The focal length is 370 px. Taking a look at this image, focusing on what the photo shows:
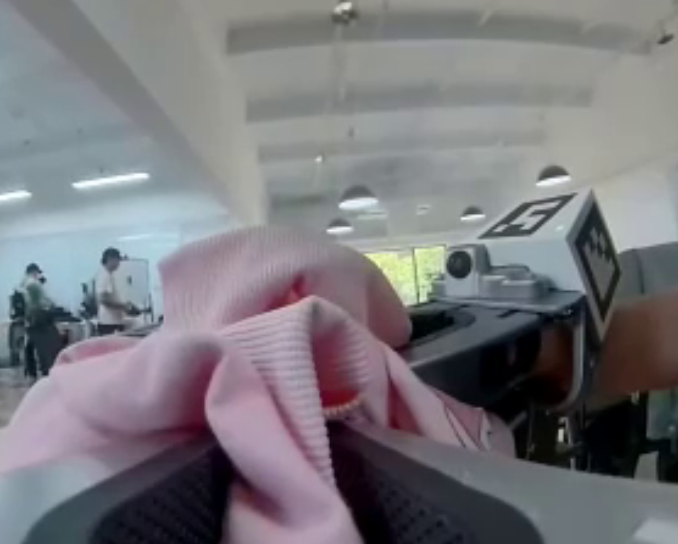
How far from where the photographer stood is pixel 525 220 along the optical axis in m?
0.217

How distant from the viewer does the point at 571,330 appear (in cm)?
17.7

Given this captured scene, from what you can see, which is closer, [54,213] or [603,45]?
[603,45]

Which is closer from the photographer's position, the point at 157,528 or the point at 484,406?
the point at 157,528

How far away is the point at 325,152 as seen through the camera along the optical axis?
5371 millimetres

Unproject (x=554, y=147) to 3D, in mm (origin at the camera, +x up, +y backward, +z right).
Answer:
(1984, -5645, 3649)

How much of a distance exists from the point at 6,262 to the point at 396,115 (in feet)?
20.795

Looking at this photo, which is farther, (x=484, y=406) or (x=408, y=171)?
(x=408, y=171)

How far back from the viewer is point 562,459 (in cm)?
20.6

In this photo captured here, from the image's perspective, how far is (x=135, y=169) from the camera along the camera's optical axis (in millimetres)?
4623

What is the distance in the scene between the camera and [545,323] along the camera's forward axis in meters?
0.170

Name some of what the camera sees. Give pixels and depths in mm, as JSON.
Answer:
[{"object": "fabric", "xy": [276, 450], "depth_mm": 86}]

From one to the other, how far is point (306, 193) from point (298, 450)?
574.3 cm

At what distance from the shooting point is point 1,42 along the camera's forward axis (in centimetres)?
196.0

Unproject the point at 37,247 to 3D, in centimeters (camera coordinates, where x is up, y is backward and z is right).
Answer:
(29.1, -451.9, -457.7)

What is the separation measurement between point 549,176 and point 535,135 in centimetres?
71.2

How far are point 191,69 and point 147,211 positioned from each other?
10.876 ft

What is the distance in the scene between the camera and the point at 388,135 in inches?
209.26
